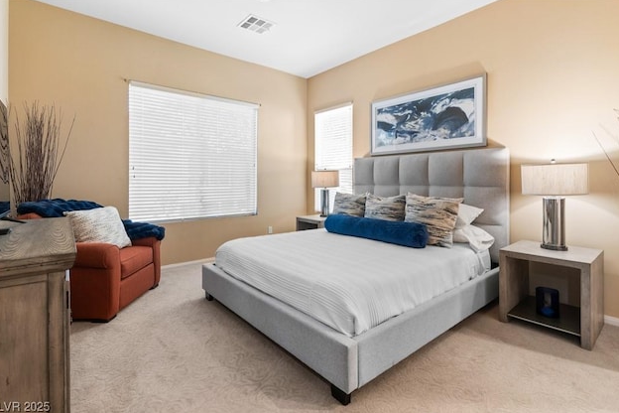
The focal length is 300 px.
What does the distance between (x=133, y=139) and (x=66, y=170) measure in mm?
747

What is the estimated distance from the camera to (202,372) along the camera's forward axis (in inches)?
72.3

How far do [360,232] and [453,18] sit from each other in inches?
99.9

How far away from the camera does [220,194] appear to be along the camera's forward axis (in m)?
4.38

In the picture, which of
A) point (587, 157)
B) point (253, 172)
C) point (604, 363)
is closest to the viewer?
point (604, 363)

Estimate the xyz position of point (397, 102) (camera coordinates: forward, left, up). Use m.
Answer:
(3.81, -1.10, 1.30)

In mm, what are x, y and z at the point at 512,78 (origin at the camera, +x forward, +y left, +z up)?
(2904, -1939, 1217)

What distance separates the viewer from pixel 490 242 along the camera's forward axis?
2.85 metres

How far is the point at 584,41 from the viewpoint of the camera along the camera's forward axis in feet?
8.16

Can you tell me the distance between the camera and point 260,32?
12.0ft

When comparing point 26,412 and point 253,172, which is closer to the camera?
point 26,412

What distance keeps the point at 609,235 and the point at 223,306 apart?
10.7ft

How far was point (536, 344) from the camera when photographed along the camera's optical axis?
7.00 feet

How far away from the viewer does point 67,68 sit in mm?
3240

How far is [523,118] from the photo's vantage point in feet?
9.33

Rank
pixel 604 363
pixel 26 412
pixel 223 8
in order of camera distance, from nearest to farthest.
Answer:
pixel 26 412 → pixel 604 363 → pixel 223 8

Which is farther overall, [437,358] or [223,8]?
[223,8]

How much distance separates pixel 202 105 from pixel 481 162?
3.47 meters

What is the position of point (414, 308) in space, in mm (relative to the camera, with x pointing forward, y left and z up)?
(1909, -657, -639)

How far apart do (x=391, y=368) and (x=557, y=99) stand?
8.69 ft

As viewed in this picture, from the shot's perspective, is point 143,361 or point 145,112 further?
point 145,112

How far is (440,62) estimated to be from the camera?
3419mm

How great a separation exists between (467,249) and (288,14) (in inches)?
117
